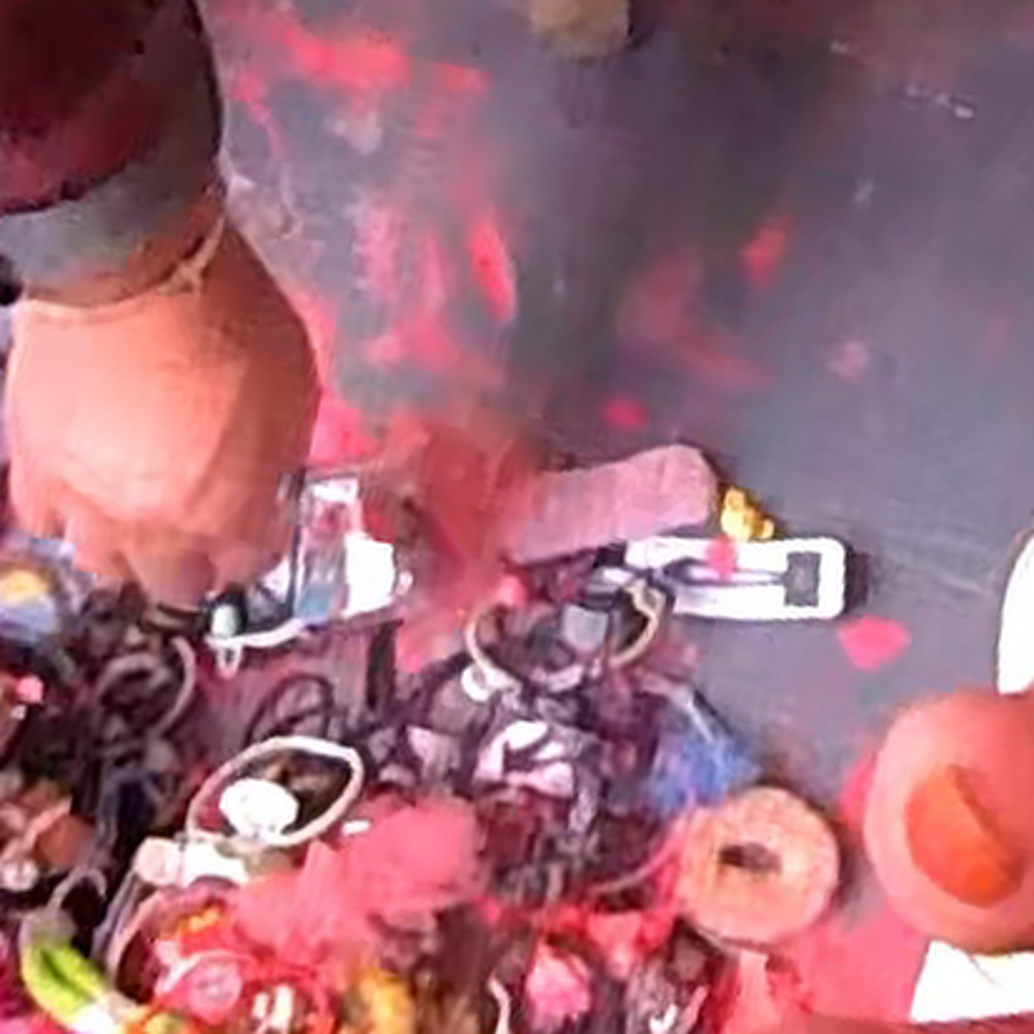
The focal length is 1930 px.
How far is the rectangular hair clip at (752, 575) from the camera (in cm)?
64.6
